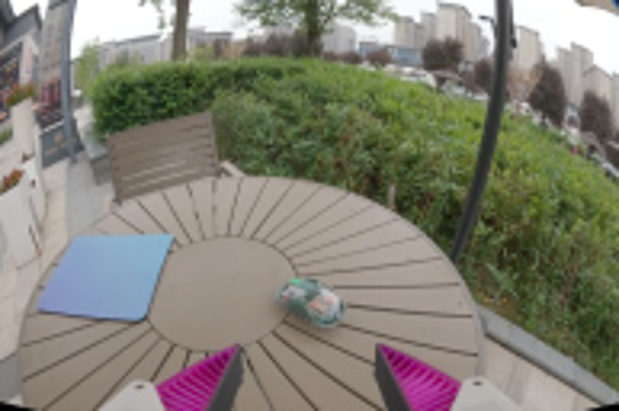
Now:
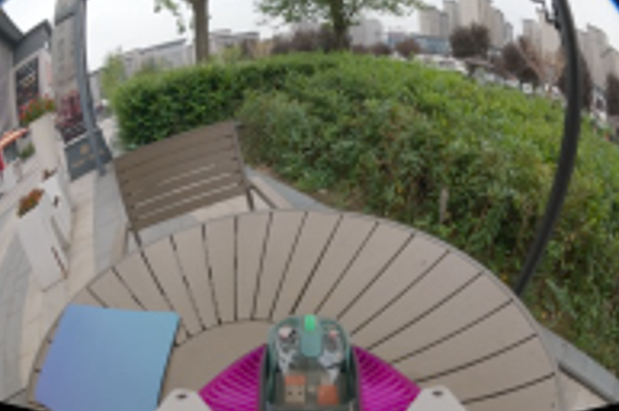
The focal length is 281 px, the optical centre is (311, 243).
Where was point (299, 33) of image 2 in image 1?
[273, 37]
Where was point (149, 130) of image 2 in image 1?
[123, 120]
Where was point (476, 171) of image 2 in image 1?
[421, 169]
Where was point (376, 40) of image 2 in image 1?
[348, 48]
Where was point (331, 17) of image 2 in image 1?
[306, 24]
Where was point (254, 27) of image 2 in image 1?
[230, 28]
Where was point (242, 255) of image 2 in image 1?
[219, 202]
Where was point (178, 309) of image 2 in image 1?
[172, 233]
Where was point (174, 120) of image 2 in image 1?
[148, 113]
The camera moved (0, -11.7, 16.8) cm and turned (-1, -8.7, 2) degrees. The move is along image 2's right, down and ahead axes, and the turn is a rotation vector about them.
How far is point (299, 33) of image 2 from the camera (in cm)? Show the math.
Match in image 1: (273, 37)
Lens distortion: too large to triangulate
Estimated depth ≈ 486.6 cm
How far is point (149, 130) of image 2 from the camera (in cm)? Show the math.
Match in image 1: (123, 120)
Lens distortion: too large to triangulate
Estimated depth ≈ 264.2 cm
